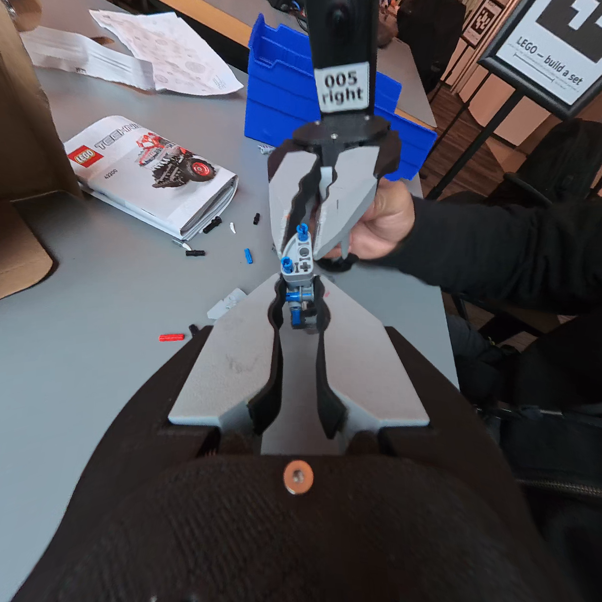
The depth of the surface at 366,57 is 172 mm.
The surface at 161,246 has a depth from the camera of 224 mm.
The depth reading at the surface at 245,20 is 485 mm.
